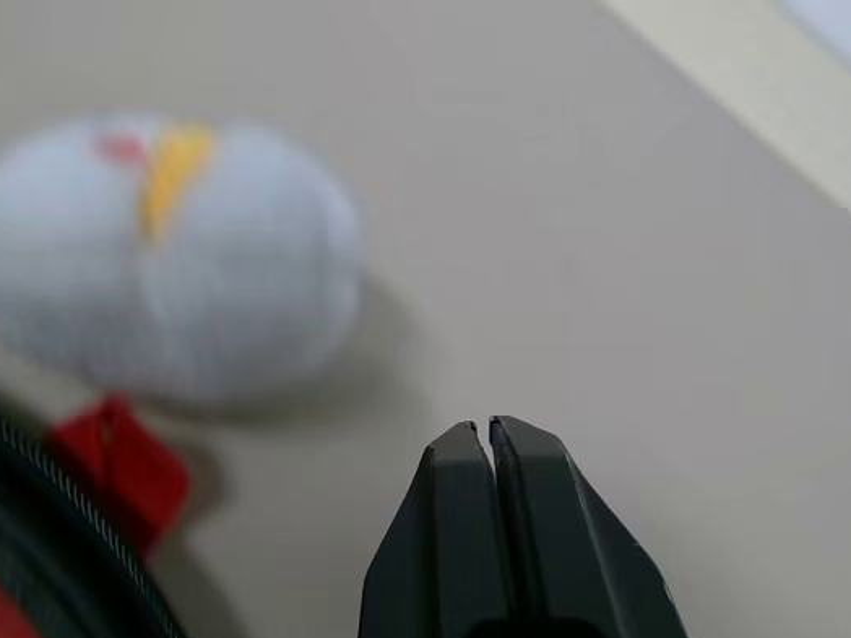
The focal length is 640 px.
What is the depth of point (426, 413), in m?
0.171
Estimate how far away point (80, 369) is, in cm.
12.4
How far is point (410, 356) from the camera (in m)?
0.179
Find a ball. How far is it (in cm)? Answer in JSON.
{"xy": [158, 250], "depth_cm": 11.2}
